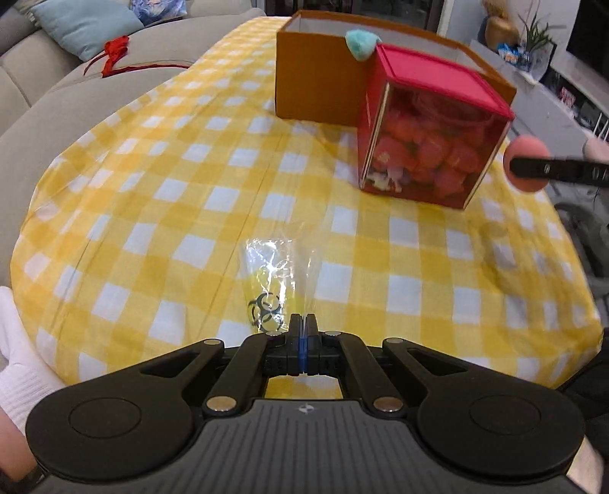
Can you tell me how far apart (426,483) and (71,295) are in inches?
9.87

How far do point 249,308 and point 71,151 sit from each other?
0.325 m

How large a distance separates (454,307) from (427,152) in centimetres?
12.9

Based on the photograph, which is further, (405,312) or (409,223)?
(409,223)

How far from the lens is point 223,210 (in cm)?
23.4

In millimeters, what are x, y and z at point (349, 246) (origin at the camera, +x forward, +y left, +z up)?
(221, -34, 6)

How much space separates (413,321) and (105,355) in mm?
221

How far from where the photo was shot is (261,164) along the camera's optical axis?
27.0 cm

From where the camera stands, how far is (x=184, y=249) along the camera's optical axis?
0.207 m

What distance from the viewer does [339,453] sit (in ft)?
0.143

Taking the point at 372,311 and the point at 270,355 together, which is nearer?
the point at 270,355

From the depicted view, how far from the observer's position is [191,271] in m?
0.197

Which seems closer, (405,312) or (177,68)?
(405,312)

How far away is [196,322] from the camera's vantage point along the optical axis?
176 millimetres

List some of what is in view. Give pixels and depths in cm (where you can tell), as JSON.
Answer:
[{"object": "clear plastic bag", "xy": [274, 274]}, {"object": "yellow checked tablecloth", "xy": [171, 160], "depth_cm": 26.9}]

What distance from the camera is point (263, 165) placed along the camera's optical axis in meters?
0.270

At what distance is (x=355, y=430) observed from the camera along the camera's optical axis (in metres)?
0.050

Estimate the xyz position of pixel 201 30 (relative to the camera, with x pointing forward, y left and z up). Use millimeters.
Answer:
(663, 339, 726)
